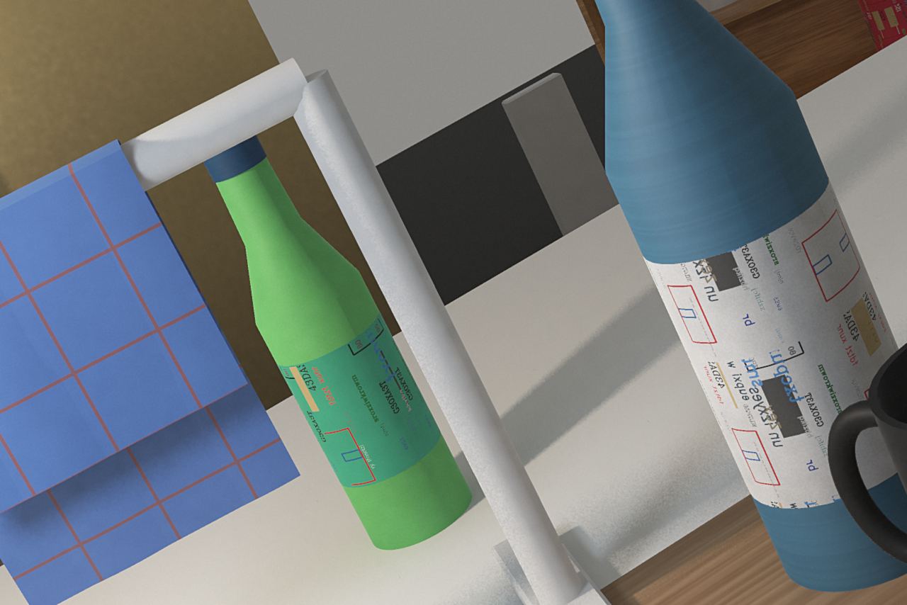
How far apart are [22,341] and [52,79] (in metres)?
1.527

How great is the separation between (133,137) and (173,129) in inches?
60.62

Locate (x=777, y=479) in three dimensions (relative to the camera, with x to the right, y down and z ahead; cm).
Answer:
(12.5, 6.9, 65.4)

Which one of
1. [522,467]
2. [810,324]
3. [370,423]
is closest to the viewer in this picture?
[810,324]

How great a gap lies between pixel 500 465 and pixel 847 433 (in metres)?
0.163

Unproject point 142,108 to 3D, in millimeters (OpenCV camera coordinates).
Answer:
(-396, -248, 2156)

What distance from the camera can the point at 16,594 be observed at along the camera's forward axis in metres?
1.092

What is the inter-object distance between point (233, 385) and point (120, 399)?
0.044 metres

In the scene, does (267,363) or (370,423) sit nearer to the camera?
(370,423)

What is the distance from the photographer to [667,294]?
2.116 ft

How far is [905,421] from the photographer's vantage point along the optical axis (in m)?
0.585

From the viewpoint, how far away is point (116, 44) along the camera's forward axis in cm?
213.3

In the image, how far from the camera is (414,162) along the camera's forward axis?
196.17 inches

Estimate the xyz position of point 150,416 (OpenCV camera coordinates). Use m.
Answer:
(-0.119, 0.045, 0.667)

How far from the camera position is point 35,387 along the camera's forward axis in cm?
65.5

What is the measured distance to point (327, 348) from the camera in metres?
0.854

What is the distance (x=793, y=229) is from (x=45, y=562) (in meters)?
0.334

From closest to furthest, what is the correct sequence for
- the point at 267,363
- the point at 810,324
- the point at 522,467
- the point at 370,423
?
the point at 810,324 → the point at 522,467 → the point at 370,423 → the point at 267,363

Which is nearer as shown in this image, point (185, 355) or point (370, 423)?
point (185, 355)

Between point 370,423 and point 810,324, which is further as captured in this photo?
point 370,423

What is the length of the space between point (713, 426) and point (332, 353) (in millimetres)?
196

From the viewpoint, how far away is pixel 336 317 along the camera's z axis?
853 mm

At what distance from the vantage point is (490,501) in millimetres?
718
